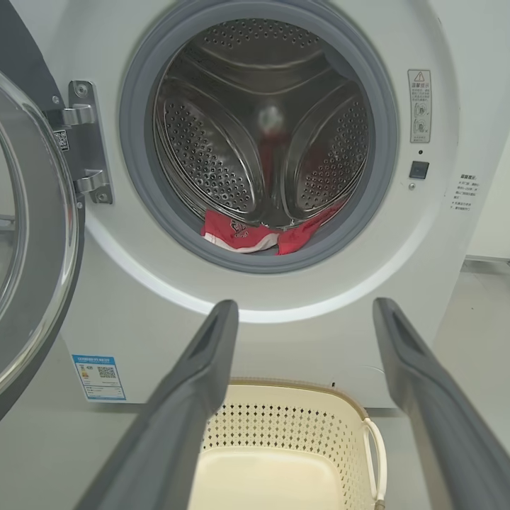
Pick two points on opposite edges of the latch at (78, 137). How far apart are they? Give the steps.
Actual size ≈ 12.3 cm
Edge pixels: (69, 84), (88, 194)
Apparent size = √((88 - 69)² + (194 - 84)²) = 112 px
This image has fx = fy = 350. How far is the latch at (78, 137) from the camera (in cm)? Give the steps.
Depth = focal length × actual size / apparent size = 350 × 12.3 / 112 = 38.4 cm
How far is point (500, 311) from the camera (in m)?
1.073
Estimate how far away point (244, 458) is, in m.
0.564
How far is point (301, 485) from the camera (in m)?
0.540
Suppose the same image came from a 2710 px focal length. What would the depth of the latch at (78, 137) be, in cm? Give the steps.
Depth = focal length × actual size / apparent size = 2710 × 12.3 / 112 = 297.6 cm
